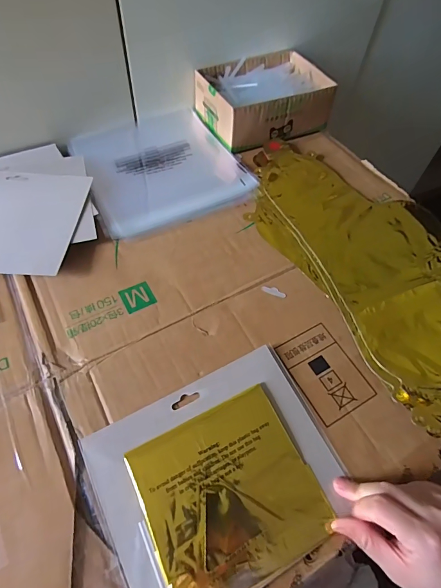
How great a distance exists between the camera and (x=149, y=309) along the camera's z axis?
15.46 inches

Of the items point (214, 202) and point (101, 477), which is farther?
point (214, 202)

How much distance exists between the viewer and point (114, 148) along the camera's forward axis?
1.790 ft

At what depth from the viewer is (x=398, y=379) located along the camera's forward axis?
0.36m

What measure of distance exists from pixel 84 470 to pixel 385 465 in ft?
0.87

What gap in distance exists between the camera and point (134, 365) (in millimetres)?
357

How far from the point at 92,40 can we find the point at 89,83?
71mm

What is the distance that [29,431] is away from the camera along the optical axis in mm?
320

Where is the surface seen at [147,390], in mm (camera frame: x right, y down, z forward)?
(-70, 92, 345)

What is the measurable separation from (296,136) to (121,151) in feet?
0.92

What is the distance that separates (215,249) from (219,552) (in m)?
0.30

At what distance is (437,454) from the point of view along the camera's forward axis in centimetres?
33.3

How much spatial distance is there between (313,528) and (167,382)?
17.5 centimetres

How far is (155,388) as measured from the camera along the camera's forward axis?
34.7cm

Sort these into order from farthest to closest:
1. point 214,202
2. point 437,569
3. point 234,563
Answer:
1. point 214,202
2. point 234,563
3. point 437,569

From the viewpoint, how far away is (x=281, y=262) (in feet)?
1.43

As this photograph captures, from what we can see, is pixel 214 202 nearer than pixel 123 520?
No

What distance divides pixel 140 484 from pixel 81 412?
8.6 centimetres

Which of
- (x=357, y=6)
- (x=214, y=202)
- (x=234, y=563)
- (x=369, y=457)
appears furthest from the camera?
(x=357, y=6)

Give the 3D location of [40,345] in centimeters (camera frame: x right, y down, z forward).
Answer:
(-18.3, 5.2, 36.6)

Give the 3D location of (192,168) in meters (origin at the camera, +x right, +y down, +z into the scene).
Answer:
(-0.041, -0.183, 0.525)

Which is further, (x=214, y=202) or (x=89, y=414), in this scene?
(x=214, y=202)

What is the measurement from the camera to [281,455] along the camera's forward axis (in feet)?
1.05
